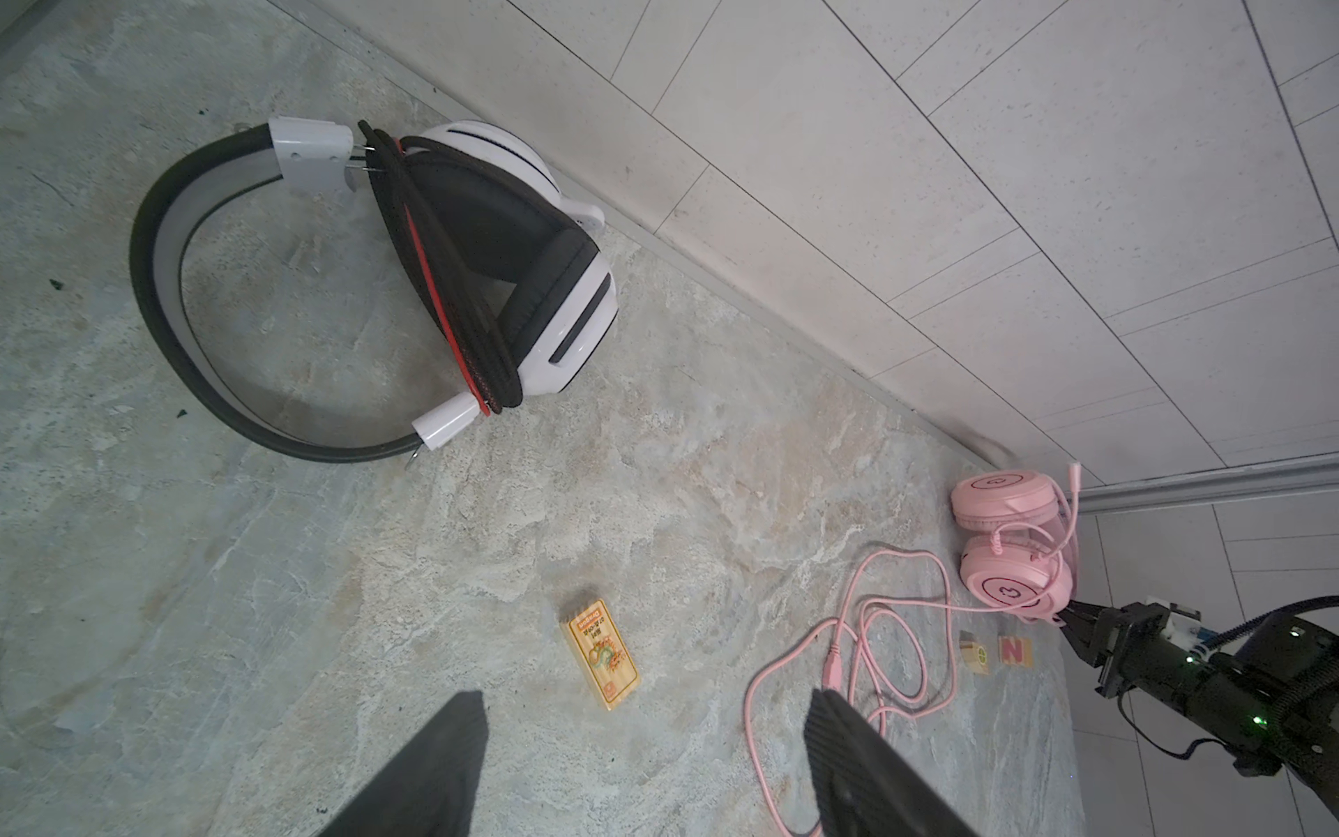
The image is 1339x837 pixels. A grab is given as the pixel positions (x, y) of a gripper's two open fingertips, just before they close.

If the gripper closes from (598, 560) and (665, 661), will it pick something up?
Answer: No

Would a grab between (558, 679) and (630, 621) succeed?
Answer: Yes

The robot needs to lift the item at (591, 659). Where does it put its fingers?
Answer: [[567, 680], [626, 627]]

